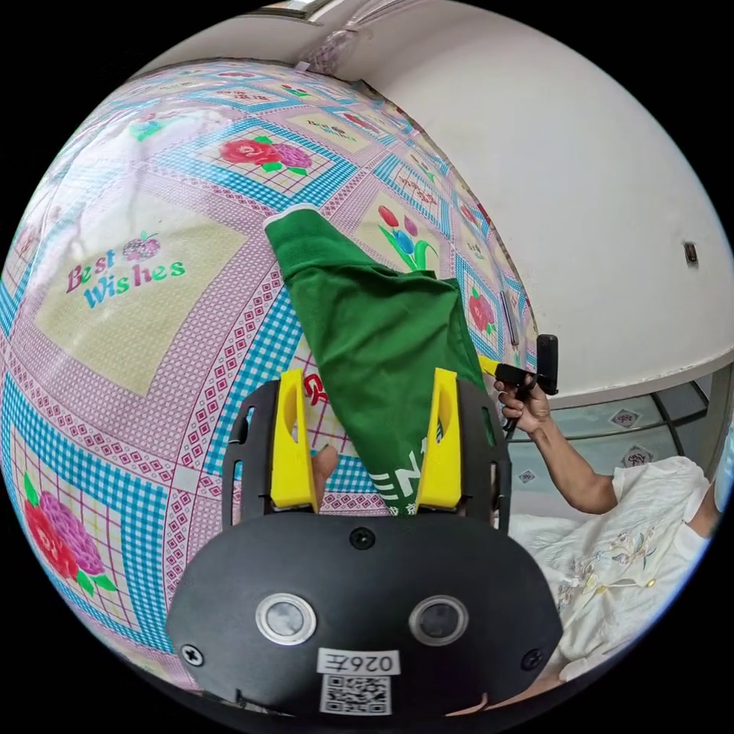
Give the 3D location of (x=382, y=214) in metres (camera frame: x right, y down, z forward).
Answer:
(0.029, -0.346, 0.393)

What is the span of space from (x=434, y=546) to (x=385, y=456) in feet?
0.690

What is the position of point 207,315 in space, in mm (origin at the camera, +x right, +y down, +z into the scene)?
(-167, -60, 180)

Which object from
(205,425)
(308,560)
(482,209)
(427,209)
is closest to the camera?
(308,560)

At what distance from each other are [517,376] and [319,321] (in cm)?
39.3

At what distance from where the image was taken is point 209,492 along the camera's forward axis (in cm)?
15.4

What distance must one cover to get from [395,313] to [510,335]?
2.422 feet

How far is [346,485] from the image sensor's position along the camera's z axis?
0.247m

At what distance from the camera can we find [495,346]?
64.1 centimetres

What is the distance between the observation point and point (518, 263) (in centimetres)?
95.8

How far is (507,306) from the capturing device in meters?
0.783

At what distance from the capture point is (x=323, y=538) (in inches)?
1.80

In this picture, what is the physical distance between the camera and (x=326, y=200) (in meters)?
0.308

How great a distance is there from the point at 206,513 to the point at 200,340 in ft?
0.565

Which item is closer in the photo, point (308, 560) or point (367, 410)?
point (308, 560)

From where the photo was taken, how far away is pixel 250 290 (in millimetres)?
212

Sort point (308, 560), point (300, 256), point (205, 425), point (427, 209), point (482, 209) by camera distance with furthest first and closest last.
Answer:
point (482, 209) > point (427, 209) > point (300, 256) > point (205, 425) > point (308, 560)

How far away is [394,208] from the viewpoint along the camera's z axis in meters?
0.424

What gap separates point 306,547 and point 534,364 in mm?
1369

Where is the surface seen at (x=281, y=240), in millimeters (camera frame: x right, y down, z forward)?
(-108, -164, 222)

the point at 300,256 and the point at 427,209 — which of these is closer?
the point at 300,256

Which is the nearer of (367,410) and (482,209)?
(367,410)

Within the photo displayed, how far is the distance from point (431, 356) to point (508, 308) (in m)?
0.712
